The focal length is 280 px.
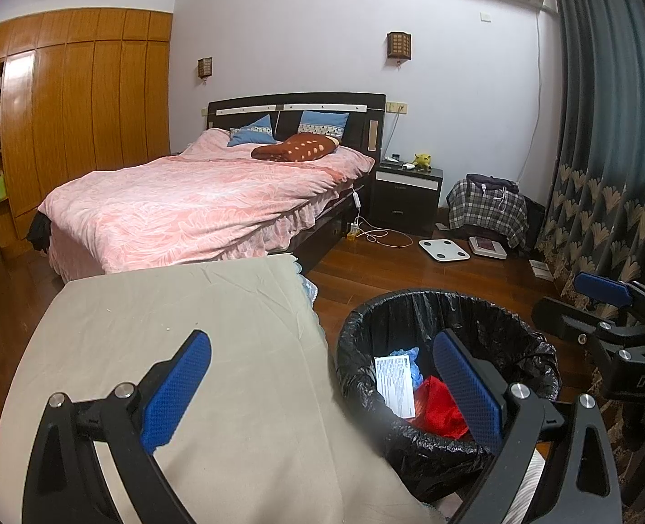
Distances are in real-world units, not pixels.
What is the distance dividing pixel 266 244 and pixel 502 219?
67.10 inches

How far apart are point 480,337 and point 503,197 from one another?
171.0 centimetres

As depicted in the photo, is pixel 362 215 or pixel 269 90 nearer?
pixel 362 215

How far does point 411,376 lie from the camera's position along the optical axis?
0.39 m

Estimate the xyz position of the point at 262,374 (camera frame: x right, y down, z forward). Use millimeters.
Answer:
(-77, 146, 335)

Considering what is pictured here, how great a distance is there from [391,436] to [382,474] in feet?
0.15

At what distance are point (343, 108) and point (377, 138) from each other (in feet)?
1.27

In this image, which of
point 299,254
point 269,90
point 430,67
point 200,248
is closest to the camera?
point 200,248

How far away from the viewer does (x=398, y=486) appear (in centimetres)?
20.5

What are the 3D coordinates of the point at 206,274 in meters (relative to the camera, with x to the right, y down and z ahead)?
(-0.237, 0.026, 0.534)

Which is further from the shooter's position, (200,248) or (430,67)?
(430,67)

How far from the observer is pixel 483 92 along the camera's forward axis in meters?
1.61

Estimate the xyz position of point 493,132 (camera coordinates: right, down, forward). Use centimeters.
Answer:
(134.2, -101.3, 171.8)

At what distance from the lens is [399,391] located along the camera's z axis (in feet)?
1.22

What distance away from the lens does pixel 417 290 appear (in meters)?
0.48

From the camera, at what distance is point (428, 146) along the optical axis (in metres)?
2.00

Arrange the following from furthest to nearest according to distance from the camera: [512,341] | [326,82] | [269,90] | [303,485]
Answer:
[269,90], [326,82], [512,341], [303,485]

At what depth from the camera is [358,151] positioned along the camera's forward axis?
2.15 metres

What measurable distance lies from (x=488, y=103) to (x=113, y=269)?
2464 millimetres

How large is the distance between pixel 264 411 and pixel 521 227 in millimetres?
2145

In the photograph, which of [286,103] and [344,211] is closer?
[344,211]

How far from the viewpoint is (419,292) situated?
0.48 metres

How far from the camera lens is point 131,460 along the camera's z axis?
0.04 m
